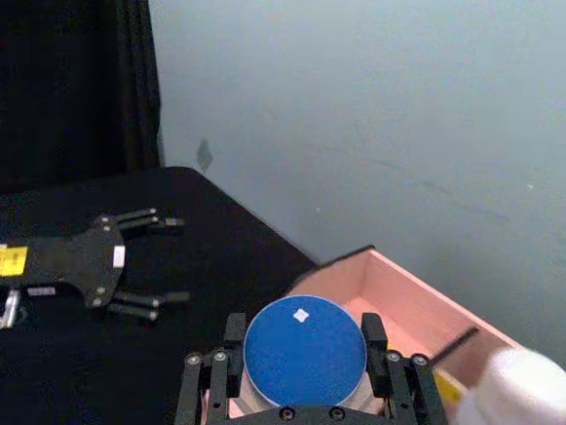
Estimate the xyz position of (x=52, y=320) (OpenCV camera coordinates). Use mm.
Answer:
(-260, 121, 431)

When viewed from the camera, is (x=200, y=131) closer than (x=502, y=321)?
No

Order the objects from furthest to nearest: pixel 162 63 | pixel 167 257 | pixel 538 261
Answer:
pixel 162 63 > pixel 167 257 > pixel 538 261

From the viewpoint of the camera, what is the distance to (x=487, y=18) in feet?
0.99

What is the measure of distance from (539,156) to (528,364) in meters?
0.20

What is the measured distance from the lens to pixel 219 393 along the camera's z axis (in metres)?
0.12

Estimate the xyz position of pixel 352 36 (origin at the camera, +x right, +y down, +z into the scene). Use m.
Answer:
(0.076, -0.193, 0.416)

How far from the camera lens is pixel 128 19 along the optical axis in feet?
2.64

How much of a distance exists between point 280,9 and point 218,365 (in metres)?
0.48

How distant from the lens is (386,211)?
17.35 inches

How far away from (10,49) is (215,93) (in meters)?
0.43

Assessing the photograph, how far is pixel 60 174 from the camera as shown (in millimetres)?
896

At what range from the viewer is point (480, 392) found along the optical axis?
7.03 inches

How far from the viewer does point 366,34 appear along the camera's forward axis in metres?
0.40

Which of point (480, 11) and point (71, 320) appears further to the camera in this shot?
point (71, 320)

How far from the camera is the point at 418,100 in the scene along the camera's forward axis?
372 millimetres

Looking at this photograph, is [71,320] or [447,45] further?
[71,320]

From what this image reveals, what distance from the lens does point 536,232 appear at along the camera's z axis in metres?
0.32

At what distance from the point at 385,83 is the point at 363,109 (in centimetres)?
4.0

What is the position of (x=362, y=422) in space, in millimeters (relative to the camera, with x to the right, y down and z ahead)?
(21, 54, 99)

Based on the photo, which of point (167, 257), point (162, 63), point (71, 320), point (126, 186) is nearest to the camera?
point (71, 320)

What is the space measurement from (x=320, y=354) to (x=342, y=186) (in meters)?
0.36

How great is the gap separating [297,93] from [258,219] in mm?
235
